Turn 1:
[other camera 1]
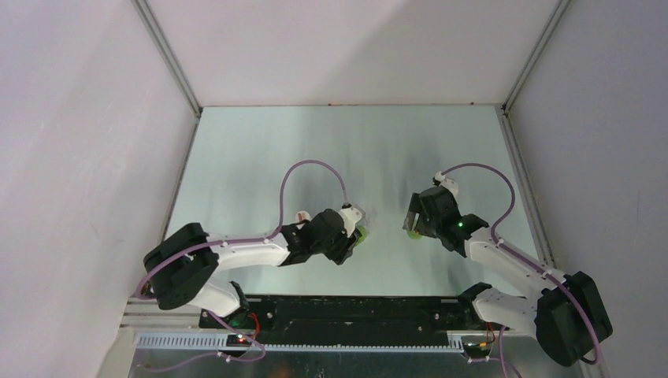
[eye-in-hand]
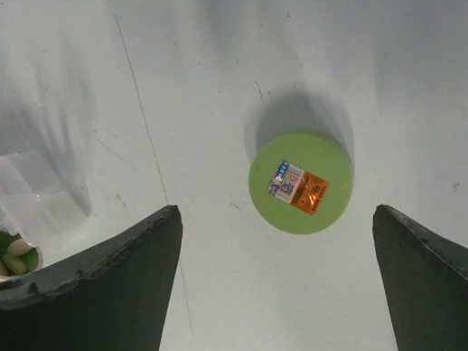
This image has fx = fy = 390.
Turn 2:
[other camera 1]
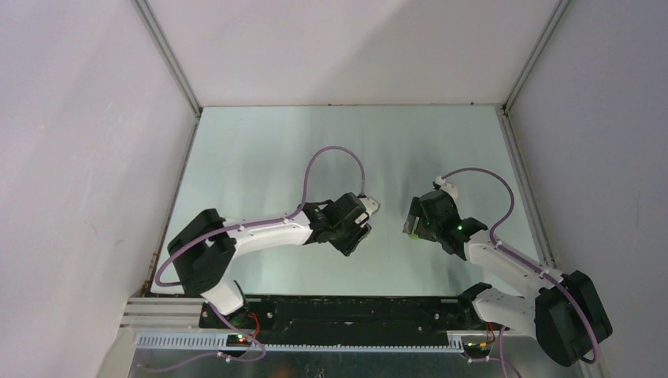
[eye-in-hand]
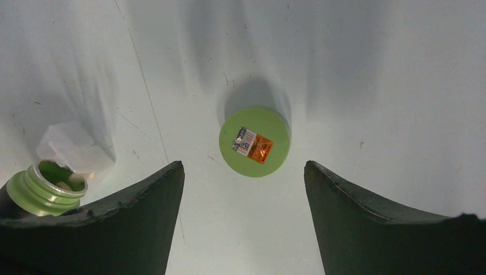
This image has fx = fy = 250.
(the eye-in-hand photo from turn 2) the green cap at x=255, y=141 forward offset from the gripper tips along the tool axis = 1 inch
